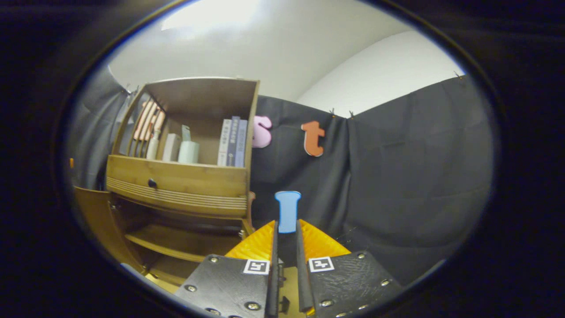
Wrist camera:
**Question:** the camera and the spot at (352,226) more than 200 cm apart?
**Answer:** No.

